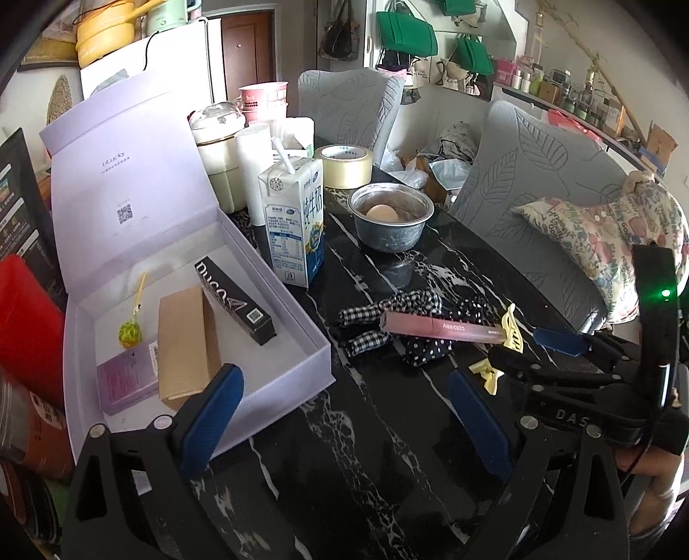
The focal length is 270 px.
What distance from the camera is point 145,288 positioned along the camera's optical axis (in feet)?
0.837

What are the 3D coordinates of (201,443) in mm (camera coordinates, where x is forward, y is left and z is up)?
(70, 48, -52)

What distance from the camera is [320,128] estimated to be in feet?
2.189

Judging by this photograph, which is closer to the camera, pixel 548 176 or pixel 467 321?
pixel 467 321

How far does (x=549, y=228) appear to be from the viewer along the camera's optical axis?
30.6 cm

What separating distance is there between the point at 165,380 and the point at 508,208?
57.1 cm

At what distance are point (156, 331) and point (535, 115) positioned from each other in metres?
1.737

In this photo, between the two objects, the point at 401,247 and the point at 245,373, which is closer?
the point at 245,373

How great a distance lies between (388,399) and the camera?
195 millimetres

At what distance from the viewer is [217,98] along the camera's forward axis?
25.78 inches

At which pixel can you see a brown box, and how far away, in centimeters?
(185, 345), 17.3 centimeters

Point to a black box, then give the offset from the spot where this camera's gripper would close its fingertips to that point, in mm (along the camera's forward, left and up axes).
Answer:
(234,302), offset (87, 94, 26)

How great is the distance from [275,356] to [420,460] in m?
0.144

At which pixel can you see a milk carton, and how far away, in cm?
(293, 224), 21.5 cm

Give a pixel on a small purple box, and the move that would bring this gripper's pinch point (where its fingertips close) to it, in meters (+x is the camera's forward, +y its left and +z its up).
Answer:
(127,379), offset (0.037, 0.193, -0.044)

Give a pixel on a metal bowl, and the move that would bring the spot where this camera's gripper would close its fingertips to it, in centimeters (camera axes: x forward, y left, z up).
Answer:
[389, 236], offset (14.4, -5.0, 9.3)

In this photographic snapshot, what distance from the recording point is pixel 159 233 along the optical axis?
238mm

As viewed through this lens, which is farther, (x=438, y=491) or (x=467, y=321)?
(x=467, y=321)

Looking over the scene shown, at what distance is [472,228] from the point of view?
0.491m

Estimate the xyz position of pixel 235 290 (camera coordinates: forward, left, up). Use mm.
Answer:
(225, 98, 1)

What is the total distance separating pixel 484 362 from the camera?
195 mm

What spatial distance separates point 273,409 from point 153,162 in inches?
12.14

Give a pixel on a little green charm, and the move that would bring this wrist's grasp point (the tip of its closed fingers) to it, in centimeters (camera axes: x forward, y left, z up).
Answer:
(130, 334), offset (6.1, 20.4, -0.6)
